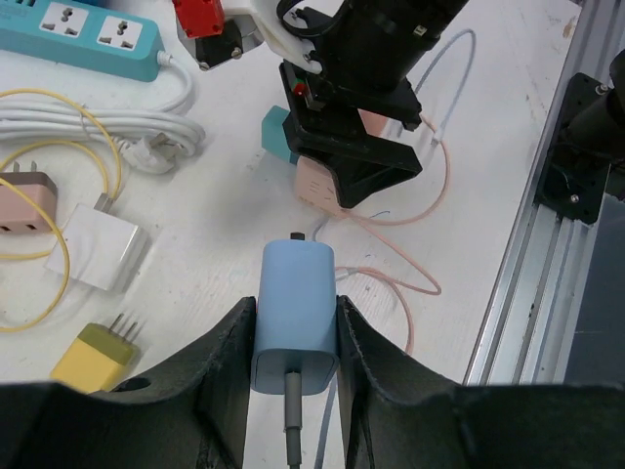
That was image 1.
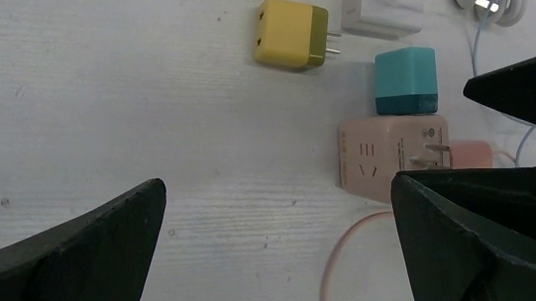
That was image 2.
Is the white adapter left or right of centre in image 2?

right

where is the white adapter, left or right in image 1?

left

